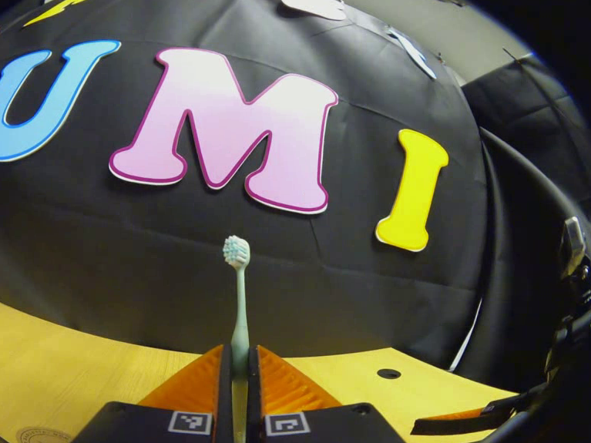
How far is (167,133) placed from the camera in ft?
1.011

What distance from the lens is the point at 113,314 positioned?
0.306 m

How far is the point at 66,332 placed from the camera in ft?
0.874

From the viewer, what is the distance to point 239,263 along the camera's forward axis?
159mm

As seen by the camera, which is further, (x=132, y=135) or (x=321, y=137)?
(x=321, y=137)

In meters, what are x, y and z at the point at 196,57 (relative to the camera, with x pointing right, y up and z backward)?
(-0.146, 0.332, -0.315)

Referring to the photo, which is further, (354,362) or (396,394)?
(354,362)

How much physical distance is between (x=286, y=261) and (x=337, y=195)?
157 mm

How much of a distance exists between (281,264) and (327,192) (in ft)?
0.516

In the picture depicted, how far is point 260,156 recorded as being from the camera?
1.208ft

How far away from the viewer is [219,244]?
35.9 centimetres

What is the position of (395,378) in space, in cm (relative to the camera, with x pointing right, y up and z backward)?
(22.3, -33.7, -36.7)

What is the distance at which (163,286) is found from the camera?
335 mm

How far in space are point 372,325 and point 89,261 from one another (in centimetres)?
57.8

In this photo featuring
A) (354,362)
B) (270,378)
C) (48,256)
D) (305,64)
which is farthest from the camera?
(354,362)

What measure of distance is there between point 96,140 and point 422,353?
936 millimetres

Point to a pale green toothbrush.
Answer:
(238, 295)

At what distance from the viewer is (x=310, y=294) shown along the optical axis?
423 mm

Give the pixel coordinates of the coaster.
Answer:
(42, 441)
